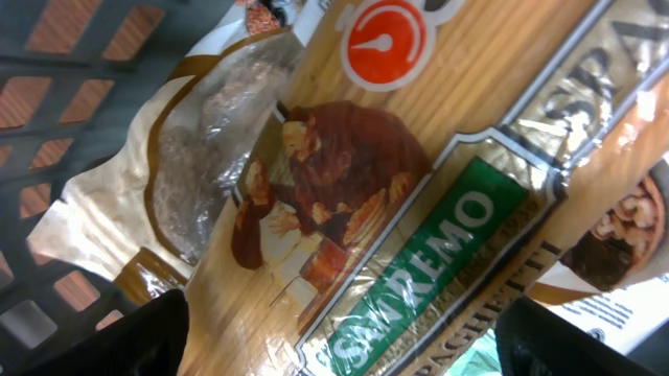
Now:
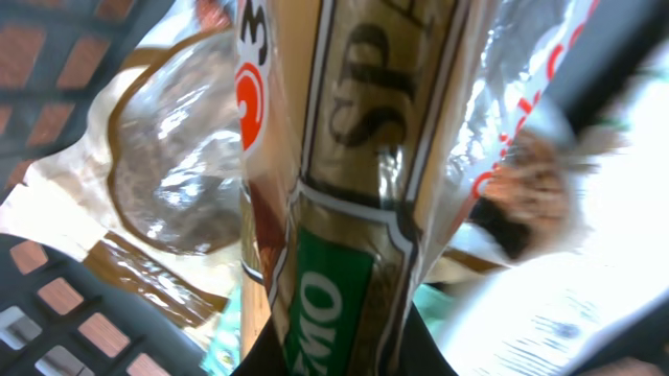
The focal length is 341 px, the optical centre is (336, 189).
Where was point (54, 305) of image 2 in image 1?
[73, 301]
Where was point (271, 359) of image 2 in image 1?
on the gripper
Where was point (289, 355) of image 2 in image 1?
on the gripper
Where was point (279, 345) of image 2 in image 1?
on the gripper
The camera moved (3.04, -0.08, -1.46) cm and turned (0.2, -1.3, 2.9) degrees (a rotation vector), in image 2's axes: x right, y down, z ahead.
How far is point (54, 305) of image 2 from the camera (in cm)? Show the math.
In image 1: (73, 301)
Lens distortion: small
Without the rotation = (73, 301) rotated by (-0.2, 1.3, -2.9) degrees = (91, 313)
Disparity in x = 91 - 54 = 37 px
Pixels from centre = 91 - 336 = -245 px
Depth = (focal length · move right - pixels from centre · move ahead) / disparity = (341 · 3.04 - (-245) · (-1.46)) / 37 = (1036.64 - 357.7) / 37 = 678.94 / 37 = 18.3 cm
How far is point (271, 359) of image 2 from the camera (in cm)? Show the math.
In image 1: it moves with the camera, so can't triangulate
Depth ≈ 6.0 cm
